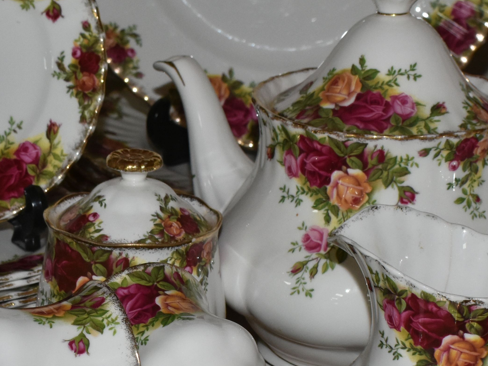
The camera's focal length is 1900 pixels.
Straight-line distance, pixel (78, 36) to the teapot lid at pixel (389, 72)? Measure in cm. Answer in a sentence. A string stretched from pixel (78, 36) to the teapot lid at pixel (389, 72) would measure 17.1 cm.
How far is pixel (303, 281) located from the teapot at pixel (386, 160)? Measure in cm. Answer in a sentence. The 3D distance between pixel (303, 281) and the teapot at pixel (386, 160) comes to 6.0 cm.
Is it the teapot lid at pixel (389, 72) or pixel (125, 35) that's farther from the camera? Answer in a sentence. Comparing how far the teapot lid at pixel (389, 72) and pixel (125, 35) are from the camera, the farther is pixel (125, 35).
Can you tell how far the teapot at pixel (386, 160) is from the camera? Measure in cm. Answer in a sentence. In this image, the depth of the teapot at pixel (386, 160) is roughly 77.8 cm.
